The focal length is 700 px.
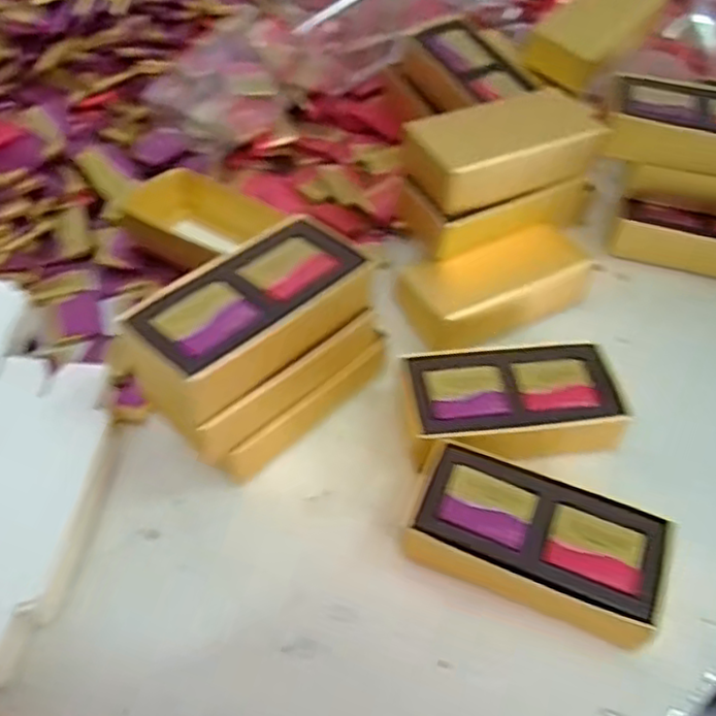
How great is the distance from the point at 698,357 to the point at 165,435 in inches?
12.90

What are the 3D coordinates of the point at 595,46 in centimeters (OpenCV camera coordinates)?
(17.5, -22.9, 51.3)

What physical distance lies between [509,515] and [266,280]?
6.32 inches

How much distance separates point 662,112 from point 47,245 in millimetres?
410

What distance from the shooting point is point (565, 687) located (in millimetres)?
305

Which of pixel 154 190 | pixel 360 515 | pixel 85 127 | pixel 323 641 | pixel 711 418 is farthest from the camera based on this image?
pixel 85 127

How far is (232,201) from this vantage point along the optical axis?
49.9 centimetres

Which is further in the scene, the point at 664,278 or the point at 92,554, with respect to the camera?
the point at 664,278

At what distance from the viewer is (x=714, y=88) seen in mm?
456

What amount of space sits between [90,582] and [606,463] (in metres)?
0.273

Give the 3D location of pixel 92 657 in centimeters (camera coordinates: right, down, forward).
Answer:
(-11.9, 13.4, 31.2)

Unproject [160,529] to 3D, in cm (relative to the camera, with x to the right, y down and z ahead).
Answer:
(-10.0, 8.7, 35.1)

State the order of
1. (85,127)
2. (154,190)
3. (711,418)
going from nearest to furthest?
(711,418)
(154,190)
(85,127)

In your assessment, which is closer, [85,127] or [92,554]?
[92,554]

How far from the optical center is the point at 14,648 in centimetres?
31.0

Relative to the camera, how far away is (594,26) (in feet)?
1.739

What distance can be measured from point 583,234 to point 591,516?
0.233 m

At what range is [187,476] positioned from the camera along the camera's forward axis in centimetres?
37.2

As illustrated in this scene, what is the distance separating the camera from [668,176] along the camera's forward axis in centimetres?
46.2

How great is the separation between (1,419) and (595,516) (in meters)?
0.299

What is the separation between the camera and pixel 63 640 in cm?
31.5

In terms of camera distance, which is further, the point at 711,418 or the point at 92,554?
the point at 711,418

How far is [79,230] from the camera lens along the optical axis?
1.576 feet
